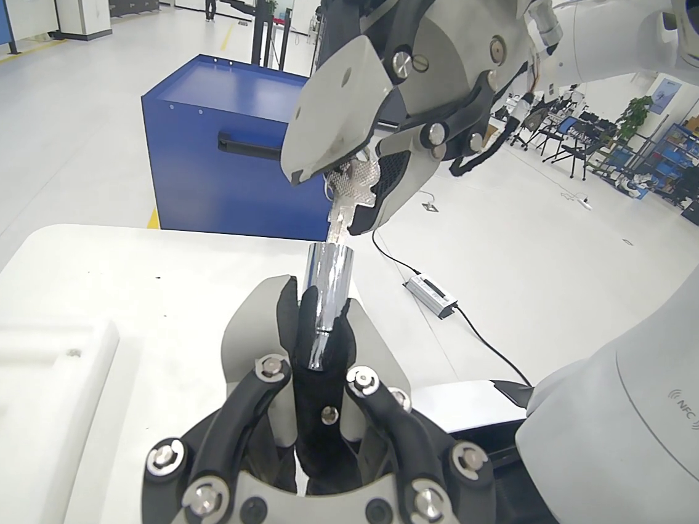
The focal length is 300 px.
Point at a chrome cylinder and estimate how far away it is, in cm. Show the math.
Pixel: (327, 297)
Opposite edges: (316, 369), (332, 243)
Apparent span = sqrt((332 - 316)**2 + (369 - 243)**2) = 127 px
Actual span ~ 4.9 cm
Distance from the camera = focal length * actual span / apparent span = 300 * 4.9 / 127 = 11.6 cm
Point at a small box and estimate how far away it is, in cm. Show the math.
Pixel: (435, 295)
Opposite edges: (412, 277), (453, 313)
Apparent span = sqrt((453 - 412)**2 + (313 - 277)**2) = 55 px
Actual span ~ 28.8 cm
Distance from the camera = focal length * actual span / apparent span = 300 * 28.8 / 55 = 157.1 cm
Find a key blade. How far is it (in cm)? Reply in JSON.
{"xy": [339, 225], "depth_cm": 11.8}
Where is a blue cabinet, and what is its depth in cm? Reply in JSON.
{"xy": [231, 152], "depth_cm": 55.4}
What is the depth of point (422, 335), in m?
1.426
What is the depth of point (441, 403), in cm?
74.7
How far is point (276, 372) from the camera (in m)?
0.086
